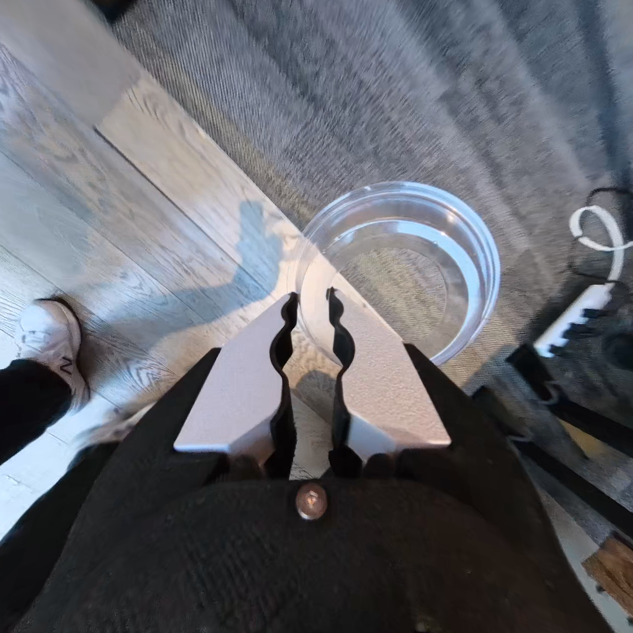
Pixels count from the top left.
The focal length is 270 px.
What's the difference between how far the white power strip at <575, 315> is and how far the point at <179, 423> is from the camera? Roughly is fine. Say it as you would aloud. twenty-eight inches
